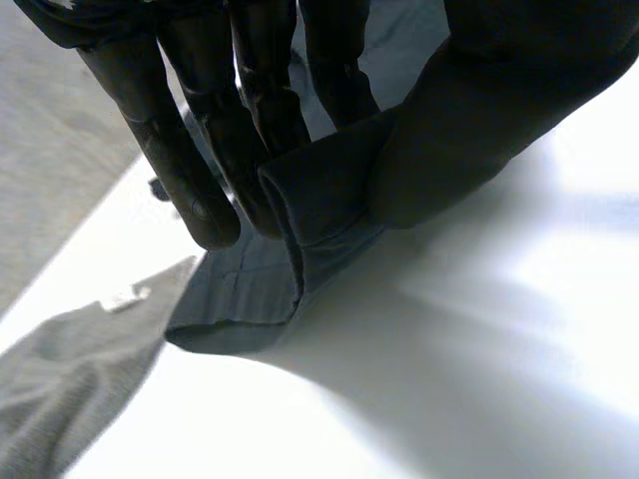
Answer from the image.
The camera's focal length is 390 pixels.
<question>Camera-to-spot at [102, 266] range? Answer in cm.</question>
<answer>approx. 49.4 centimetres</answer>
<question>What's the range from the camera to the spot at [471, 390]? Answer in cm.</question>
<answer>approx. 16.8 centimetres</answer>
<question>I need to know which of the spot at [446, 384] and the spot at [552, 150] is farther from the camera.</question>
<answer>the spot at [552, 150]</answer>
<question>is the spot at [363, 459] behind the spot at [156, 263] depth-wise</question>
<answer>no</answer>
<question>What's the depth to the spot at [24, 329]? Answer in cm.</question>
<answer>approx. 53.3 centimetres</answer>
